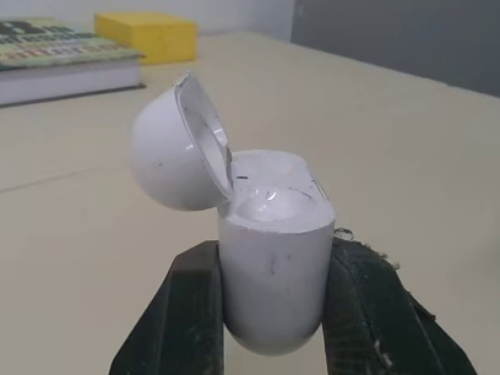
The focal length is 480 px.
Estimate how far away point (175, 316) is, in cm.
6.9
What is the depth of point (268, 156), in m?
0.089
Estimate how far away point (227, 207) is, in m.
0.082
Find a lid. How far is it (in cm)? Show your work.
Pixel: (180, 155)
Endpoints: (154, 101), (207, 207)
Span in the image = √((207 - 154)² + (207 - 101)²) = 119 px
Real span ≈ 1.9 cm
Distance = focal length × real span / span in the image = 480 × 1.9 / 119 = 7.7 cm
